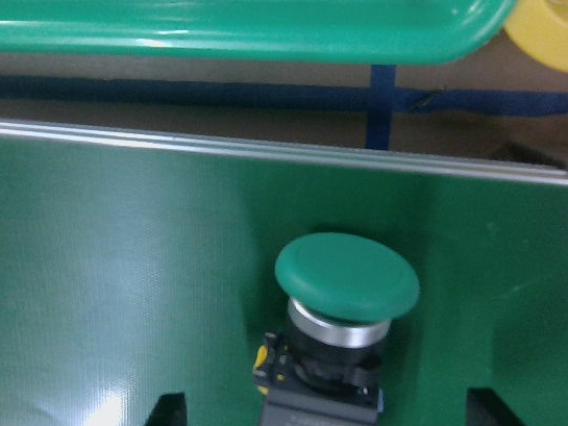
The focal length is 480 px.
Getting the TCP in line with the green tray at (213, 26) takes 3.8 centimetres to the left and 12.7 centimetres up.
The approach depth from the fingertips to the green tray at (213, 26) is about 2.5 centimetres.
